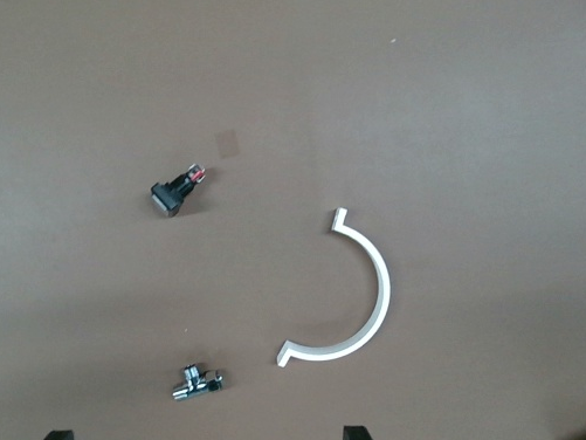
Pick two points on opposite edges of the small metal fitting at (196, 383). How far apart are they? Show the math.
Real size ≈ 3.5 cm
Opposite edges: (192, 365), (199, 394)
Size in the image = √((199 - 192)² + (394 - 365)²) = 30 px
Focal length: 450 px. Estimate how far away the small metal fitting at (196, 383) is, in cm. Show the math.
Depth = focal length × real size / size in the image = 450 × 3.5 / 30 = 52.5 cm
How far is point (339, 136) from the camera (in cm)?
51.3
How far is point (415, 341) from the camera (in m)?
0.536
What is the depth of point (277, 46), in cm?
50.4
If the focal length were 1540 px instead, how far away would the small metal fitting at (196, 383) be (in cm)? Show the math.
Depth = focal length × real size / size in the image = 1540 × 3.5 / 30 = 179.7 cm
